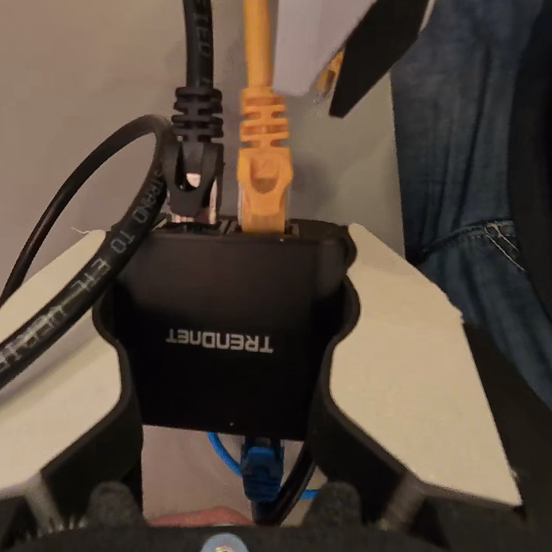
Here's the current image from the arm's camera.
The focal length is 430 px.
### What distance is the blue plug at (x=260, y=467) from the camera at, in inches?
The blue plug at (x=260, y=467) sits about 4.3 in away.

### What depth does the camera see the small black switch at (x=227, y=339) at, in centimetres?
About 9.8 cm from the camera.

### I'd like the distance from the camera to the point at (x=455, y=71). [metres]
0.378 m, roughly.

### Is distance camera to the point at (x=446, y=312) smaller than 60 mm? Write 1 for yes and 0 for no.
0

